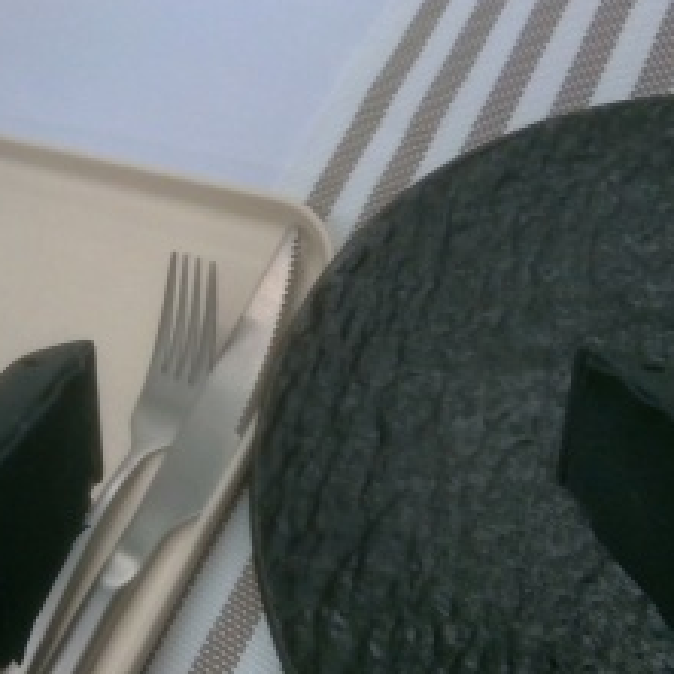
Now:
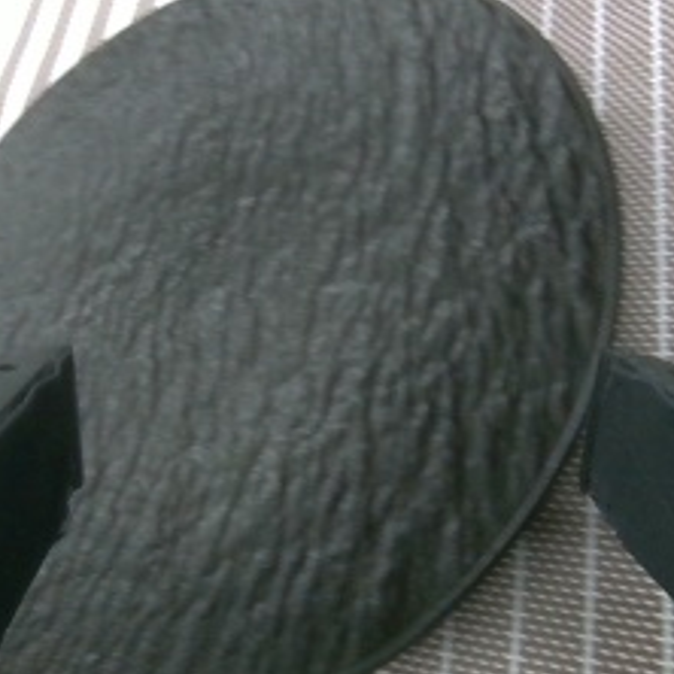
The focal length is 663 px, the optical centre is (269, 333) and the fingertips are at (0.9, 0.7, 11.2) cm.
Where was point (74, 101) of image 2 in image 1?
[531, 162]
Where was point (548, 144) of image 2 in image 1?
out of view
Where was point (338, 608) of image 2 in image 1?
out of view
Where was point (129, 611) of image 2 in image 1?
out of view
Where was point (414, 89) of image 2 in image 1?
out of view
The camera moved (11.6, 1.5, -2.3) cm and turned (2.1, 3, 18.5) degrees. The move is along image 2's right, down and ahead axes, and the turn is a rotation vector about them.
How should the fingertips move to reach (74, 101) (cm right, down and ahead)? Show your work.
In image 1: (531, 162)
Lens distortion: small
With the camera's turn undone = (531, 162) rotated by (-2.1, -3, -18.5) degrees = (428, 123)
Parallax in x = 428 - 74 = 354 px
Pixels from centre = 428 - 269 = 159 px
Depth = (focal length * move right - pixels from centre * move ahead) / parallax = (663 * 11.6 - 159 * (-2.3)) / 354 = (7690.8 - (-365.7)) / 354 = 8056.5 / 354 = 22.8 cm
Right of the camera = (x - centre x) * depth / focal length = (74 - 269) * 22.8 / 663 = -6.7 cm
Down from the camera = (y - centre y) * depth / focal length = (101 - 333) * 22.8 / 663 = -8.0 cm
From the fingertips = (right, down, depth) - fingertips = (-6.7, -8.0, 22.8) - (0.9, 0.7, 11.2) = (-7.6, -8.7, 11.6) cm
Is that point where the fingertips would close? no
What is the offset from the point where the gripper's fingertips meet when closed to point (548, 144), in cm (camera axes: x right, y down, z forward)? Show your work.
In image 1: out of view, so can't triangulate
Depth ~ 14.3 cm
Right of the camera = (x - centre x) * depth / focal length = (548 - 269) * 14.3 / 663 = 6.0 cm
Down from the camera = (y - centre y) * depth / focal length = (144 - 333) * 14.3 / 663 = -4.1 cm
From the fingertips = (right, down, depth) - fingertips = (6.0, -4.1, 14.3) - (0.9, 0.7, 11.2) = (5.1, -4.8, 3.1) cm
Is that point where the fingertips would close? no
